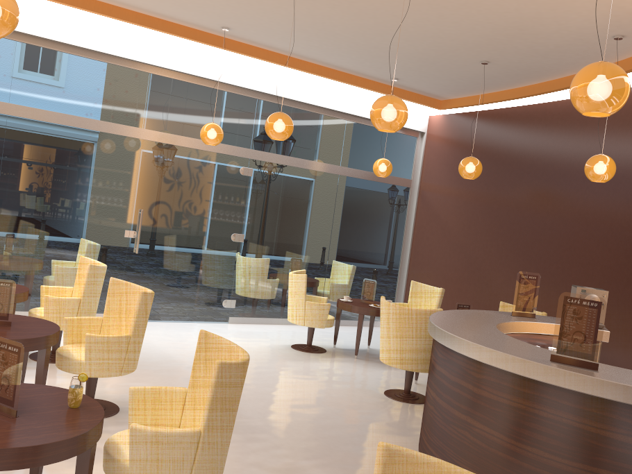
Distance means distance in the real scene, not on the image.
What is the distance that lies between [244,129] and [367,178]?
2395 mm

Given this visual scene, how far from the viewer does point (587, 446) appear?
337 centimetres

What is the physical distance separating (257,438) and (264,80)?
582 cm

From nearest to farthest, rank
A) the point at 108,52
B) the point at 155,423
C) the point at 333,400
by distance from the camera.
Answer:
1. the point at 155,423
2. the point at 333,400
3. the point at 108,52

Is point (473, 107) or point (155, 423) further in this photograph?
point (473, 107)

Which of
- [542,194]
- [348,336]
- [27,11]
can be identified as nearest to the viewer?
[27,11]

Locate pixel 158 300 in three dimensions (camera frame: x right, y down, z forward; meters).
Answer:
(-2.22, 0.89, 8.67)

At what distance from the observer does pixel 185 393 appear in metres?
3.55

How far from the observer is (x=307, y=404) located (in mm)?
5801

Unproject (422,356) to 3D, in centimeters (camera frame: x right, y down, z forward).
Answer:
(107, 119, 618)

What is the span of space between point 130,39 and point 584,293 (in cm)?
626

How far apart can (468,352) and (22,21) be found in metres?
6.55

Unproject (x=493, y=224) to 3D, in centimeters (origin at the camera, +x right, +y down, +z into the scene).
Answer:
(270, -19, 938)

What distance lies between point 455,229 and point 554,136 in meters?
2.25

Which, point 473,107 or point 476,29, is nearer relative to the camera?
point 476,29

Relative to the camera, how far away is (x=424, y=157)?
10.9 metres

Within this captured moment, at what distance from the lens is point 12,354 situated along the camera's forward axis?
282 centimetres

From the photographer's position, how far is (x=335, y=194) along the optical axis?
1007 centimetres

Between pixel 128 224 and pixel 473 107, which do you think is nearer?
pixel 128 224

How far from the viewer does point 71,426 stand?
9.11 feet

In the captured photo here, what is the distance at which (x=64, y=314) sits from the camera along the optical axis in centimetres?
594

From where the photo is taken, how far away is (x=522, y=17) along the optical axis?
609 cm

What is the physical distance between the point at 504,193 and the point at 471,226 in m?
0.80
